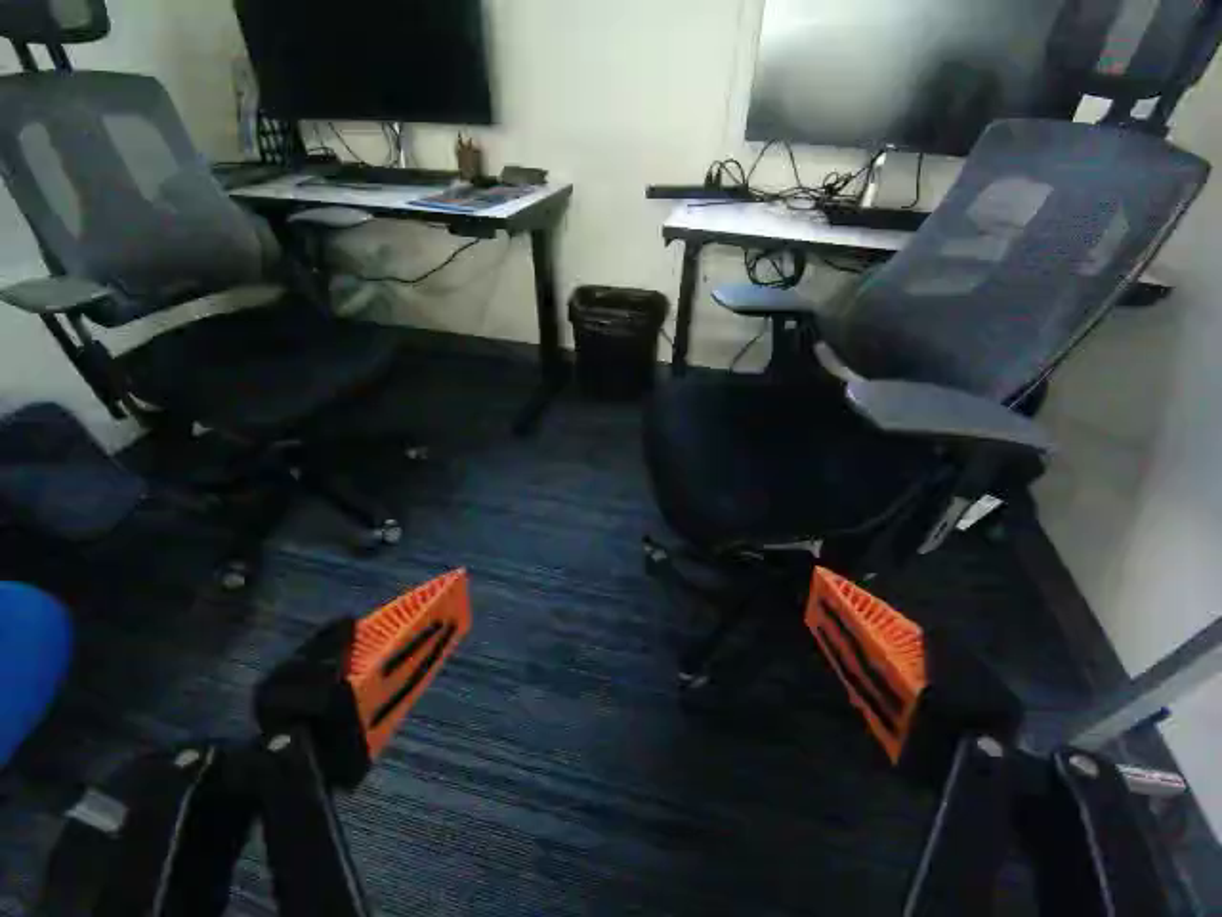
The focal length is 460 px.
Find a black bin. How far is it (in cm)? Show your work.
Pixel: (615, 339)
Edges: (617, 287), (617, 398)
Size in the image = 398 - 287 = 111 px
Physical size: about 43.4 cm
Depth = focal length * physical size / size in the image = 460 * 43.4 / 111 = 179.9 cm
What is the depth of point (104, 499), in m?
1.258
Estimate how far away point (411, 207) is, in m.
1.289
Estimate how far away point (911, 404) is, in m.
0.497
